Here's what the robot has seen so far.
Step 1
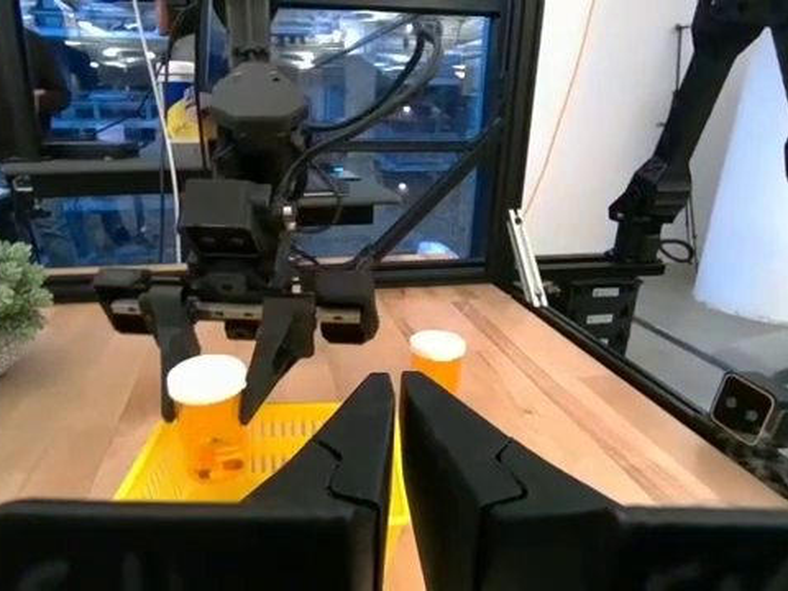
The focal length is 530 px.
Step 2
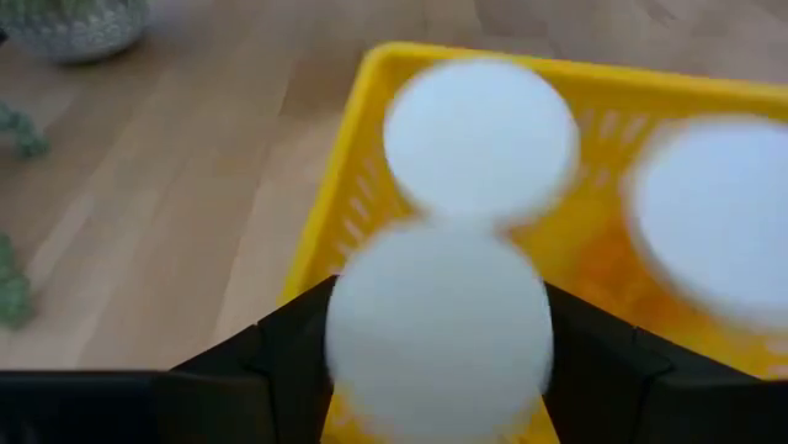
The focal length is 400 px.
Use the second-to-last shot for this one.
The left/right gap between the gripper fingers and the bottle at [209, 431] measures 9.1 cm left.
